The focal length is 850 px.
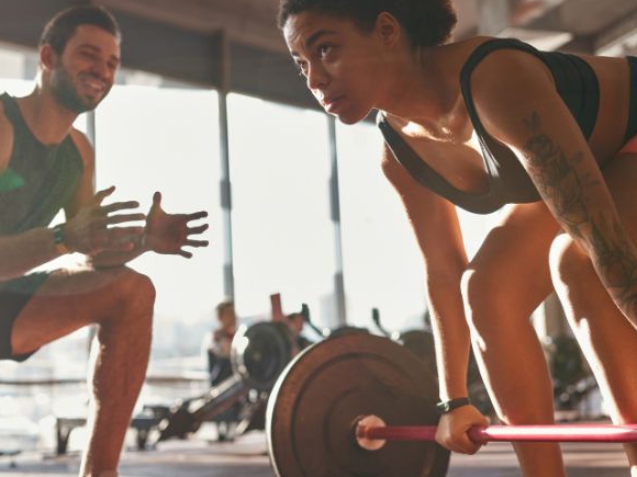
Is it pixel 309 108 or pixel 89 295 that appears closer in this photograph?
pixel 89 295

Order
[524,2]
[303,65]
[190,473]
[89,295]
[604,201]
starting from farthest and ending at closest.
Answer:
[524,2]
[190,473]
[89,295]
[303,65]
[604,201]

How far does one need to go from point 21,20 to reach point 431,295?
6159mm

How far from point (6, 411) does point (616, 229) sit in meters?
5.92

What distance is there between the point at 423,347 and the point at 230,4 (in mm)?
4197

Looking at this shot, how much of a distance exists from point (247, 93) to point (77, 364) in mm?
2917

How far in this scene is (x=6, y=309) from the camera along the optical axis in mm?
1923

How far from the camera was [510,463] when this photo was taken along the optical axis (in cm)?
376

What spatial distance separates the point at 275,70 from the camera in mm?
8104

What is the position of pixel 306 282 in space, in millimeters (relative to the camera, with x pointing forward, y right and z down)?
(7865, -105, 408)

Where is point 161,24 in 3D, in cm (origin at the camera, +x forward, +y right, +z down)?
(767, -139, -190)

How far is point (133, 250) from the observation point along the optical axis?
1.63m

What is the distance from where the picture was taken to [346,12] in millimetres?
1357

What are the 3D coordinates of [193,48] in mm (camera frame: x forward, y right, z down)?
(7807, -1126, -1718)

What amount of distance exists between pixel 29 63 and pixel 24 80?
15 centimetres

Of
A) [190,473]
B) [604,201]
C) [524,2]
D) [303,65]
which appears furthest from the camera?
[524,2]

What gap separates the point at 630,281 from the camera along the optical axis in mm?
1066

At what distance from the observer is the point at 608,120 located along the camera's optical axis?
1354 millimetres

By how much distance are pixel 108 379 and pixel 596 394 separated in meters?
8.04

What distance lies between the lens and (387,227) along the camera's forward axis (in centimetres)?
826

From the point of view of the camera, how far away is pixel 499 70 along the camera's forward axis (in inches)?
47.7

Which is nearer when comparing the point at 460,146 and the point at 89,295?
the point at 460,146

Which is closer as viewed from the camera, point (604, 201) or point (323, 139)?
point (604, 201)
